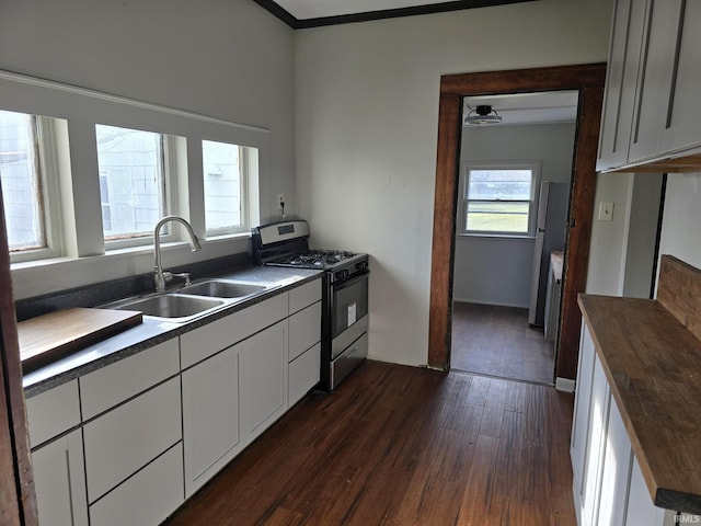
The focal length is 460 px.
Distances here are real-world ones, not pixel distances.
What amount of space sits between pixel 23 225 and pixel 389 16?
2686mm

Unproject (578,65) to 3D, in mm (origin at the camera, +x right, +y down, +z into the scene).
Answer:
(1455, -1260, 2914)

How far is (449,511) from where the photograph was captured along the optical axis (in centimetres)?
203

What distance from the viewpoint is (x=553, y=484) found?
220 cm

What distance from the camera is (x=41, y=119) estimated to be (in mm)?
1888

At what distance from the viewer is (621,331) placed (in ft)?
5.49

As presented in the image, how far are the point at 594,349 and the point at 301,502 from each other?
4.65 ft

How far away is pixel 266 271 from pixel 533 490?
1.92 meters

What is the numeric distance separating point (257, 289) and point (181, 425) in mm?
894

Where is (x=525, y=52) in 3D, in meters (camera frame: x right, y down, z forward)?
(1.16, -1.39, 3.02)

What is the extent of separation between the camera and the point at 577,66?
291 cm

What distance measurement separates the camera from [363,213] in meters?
3.61

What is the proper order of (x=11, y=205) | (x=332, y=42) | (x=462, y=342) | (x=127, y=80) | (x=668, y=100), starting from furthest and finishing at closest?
(x=462, y=342) → (x=332, y=42) → (x=127, y=80) → (x=11, y=205) → (x=668, y=100)

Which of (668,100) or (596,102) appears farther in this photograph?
(596,102)

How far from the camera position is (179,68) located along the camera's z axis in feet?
8.07

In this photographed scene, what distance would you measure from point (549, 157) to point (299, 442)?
15.2ft

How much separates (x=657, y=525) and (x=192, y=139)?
2.59m

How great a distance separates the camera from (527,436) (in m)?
2.63

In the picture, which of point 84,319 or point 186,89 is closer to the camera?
point 84,319

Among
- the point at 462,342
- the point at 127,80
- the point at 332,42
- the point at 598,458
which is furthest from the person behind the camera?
the point at 462,342

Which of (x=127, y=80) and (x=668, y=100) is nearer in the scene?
(x=668, y=100)

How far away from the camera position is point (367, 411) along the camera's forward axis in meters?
2.90

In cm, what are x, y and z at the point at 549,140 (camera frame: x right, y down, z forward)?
(240, -147, 552)
